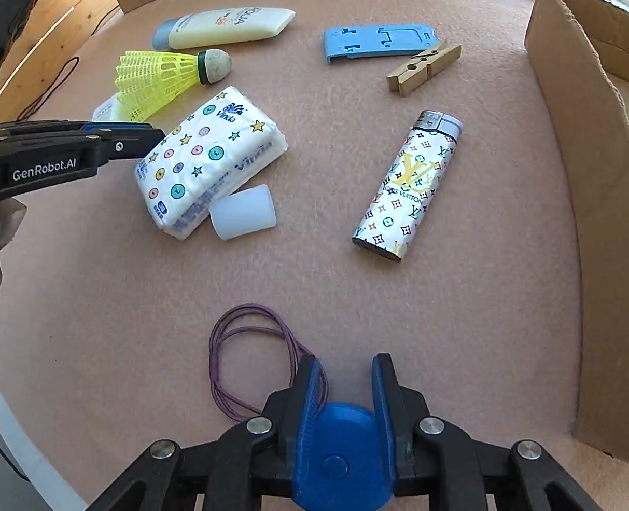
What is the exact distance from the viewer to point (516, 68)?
0.498 ft

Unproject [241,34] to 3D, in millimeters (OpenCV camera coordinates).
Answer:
(-59, -168, 197)

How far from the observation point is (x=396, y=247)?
0.405ft

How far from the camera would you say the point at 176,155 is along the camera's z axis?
0.478 ft

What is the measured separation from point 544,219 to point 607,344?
6.6 centimetres

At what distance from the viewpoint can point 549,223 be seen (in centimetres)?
11.9

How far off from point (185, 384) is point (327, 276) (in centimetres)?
8.6

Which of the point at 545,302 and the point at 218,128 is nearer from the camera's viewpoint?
the point at 545,302

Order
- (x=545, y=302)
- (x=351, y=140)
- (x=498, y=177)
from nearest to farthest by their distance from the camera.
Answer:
1. (x=545, y=302)
2. (x=498, y=177)
3. (x=351, y=140)

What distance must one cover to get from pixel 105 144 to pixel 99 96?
21.6 centimetres

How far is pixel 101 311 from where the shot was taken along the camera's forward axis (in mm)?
166

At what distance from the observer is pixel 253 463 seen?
2.52 inches

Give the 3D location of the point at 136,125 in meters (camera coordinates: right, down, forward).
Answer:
(-0.114, -0.083, 0.168)

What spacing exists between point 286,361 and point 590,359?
0.130 m

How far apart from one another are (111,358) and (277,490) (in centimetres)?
14.6

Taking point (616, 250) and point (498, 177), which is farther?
point (498, 177)

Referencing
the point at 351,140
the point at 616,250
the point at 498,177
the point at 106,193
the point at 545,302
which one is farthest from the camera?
the point at 106,193

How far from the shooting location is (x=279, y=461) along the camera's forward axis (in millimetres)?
65

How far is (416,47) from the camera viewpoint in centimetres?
16.6

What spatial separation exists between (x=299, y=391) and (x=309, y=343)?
4.0 cm

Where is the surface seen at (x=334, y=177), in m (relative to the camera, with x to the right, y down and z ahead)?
(0.009, -0.038, 0.152)

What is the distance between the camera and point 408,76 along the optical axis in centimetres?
15.1

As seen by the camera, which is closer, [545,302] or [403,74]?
[545,302]
